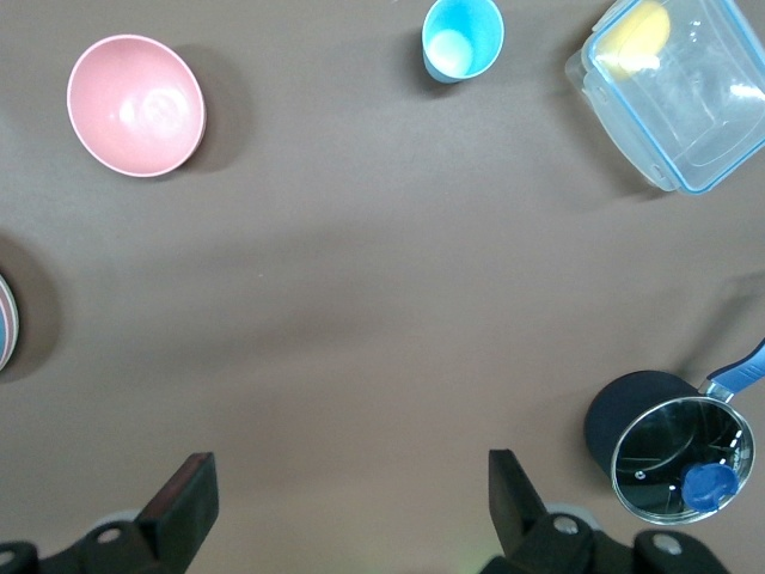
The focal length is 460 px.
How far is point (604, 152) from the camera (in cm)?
54.3
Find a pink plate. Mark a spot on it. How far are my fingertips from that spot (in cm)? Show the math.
Where the fingertips would meet: pixel (354, 457), depth ≈ 16.4 cm
Pink plate: pixel (134, 96), depth ≈ 49.6 cm
Forward = object depth - fingertip depth = 49.6 - 16.4 = 33.2 cm
Right of the fingertips ≈ -26.1 cm
Down from the fingertips ≈ -26.8 cm
Straight-line distance = sqrt(forward^2 + right^2 + down^2) = sqrt(33.2^2 + (-26.1)^2 + (-26.8)^2) = 50.0 cm
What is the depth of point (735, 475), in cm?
50.7
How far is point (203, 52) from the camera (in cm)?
50.3
